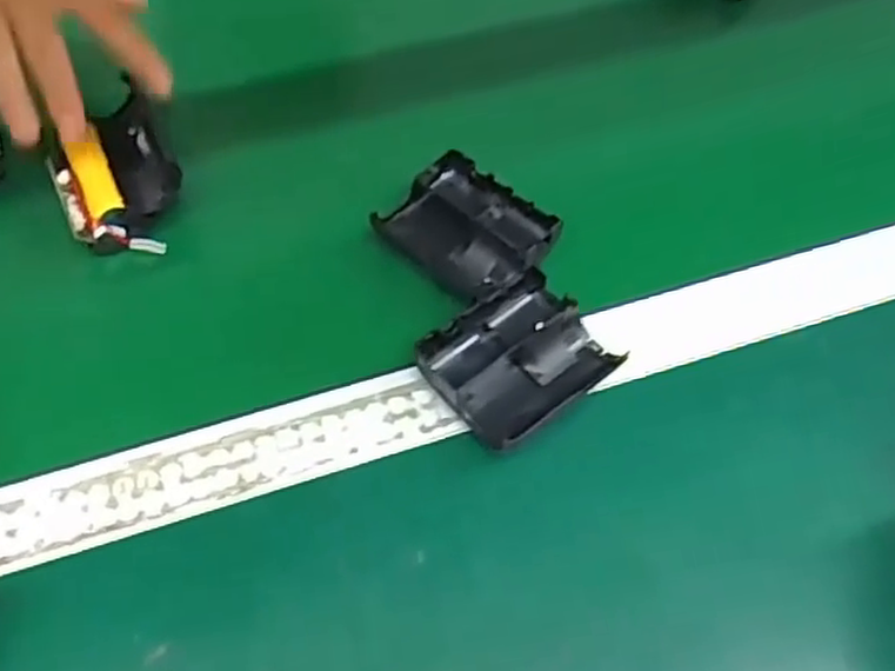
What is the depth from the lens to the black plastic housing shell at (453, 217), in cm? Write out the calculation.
Edges: (412, 182), (538, 268)
Real span across the view ≈ 8.1 cm
Span in the image = √((538 − 412)² + (268 − 182)²) = 153 px
Focal length ≈ 860 px
Depth = focal length × real span ÷ span in the image = 860 × 8.1 ÷ 153 = 45.5 cm
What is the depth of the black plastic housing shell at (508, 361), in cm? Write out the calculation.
Edges: (444, 403), (578, 306)
Real span across the view ≈ 7.8 cm
Span in the image = √((578 − 444)² + (403 − 306)²) = 165 px
Depth = focal length × real span ÷ span in the image = 860 × 7.8 ÷ 165 = 40.7 cm
